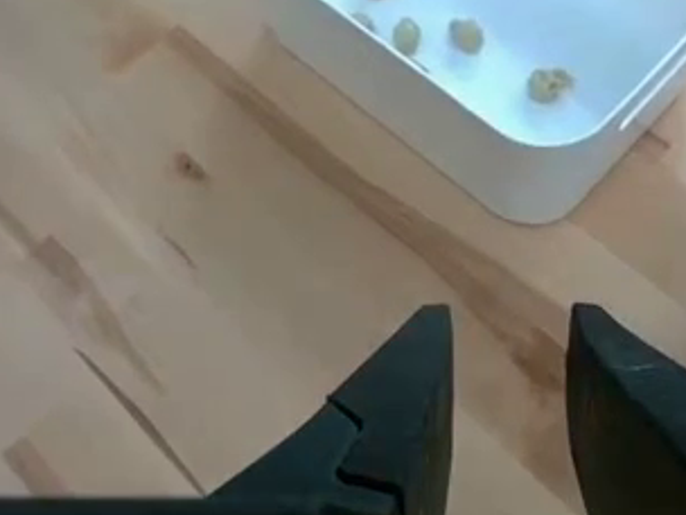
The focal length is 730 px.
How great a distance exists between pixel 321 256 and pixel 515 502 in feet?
0.404

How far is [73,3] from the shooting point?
1.271 ft

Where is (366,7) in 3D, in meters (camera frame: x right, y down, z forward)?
(0.012, -0.119, 0.348)

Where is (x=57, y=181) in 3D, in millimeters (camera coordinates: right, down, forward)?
(-125, -34, 346)

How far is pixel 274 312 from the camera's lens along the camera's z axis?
0.994ft

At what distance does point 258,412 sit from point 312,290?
0.052 meters

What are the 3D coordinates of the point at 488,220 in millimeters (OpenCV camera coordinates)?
(61, -16, 301)

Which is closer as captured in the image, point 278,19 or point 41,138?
point 278,19

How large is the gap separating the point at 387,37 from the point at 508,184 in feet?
0.380

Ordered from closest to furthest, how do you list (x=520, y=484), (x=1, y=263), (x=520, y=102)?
(x=520, y=484), (x=520, y=102), (x=1, y=263)

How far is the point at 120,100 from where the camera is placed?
14.09 inches

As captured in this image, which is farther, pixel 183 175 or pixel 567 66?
pixel 183 175

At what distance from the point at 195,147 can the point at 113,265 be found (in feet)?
0.203

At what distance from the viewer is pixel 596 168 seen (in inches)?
10.44

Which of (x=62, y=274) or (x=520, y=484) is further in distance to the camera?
(x=62, y=274)

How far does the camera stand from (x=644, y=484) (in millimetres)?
73

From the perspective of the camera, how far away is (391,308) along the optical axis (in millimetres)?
295

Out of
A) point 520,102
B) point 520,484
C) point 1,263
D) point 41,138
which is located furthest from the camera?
point 41,138

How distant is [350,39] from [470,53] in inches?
3.31

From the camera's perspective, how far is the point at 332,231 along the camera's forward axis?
0.312 metres

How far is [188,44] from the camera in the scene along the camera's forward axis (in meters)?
0.364

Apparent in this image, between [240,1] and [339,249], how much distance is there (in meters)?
0.147

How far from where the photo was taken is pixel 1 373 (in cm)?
31.5
